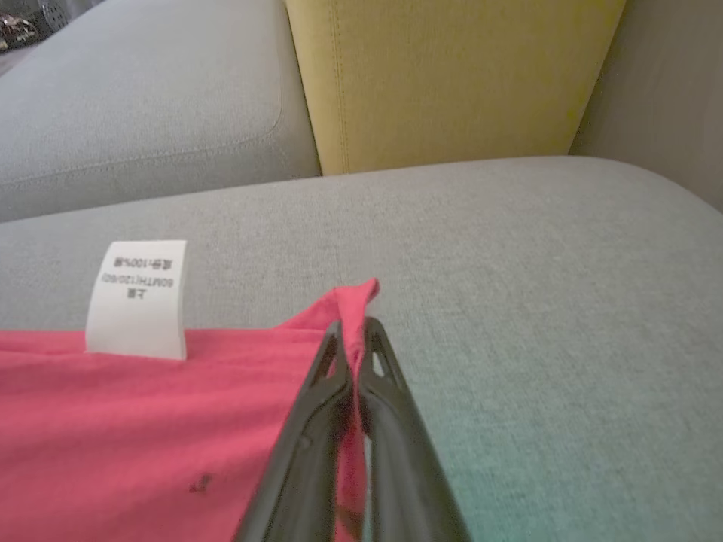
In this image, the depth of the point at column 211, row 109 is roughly 46.9 cm.
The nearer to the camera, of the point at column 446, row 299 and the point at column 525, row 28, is the point at column 446, row 299.
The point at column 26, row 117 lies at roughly 45.7 cm from the camera.
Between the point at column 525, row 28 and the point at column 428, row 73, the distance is 9.2 cm.
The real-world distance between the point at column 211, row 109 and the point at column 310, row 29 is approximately 17.3 cm.
